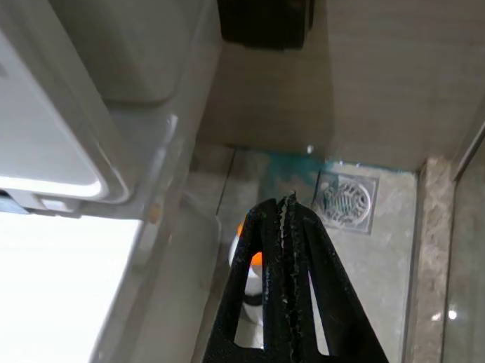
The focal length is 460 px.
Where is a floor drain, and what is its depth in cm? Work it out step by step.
Location: (345, 201)
Opposite edges: (314, 196), (372, 205)
Size in pixels = √((372 - 314)² + (205 - 196)²) = 59 px
Real size ≈ 9.6 cm
Distance from the camera = focal length × real size / size in pixels = 460 × 9.6 / 59 = 74.8 cm
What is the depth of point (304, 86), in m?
0.62
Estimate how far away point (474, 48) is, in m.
0.50
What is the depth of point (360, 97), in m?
0.62
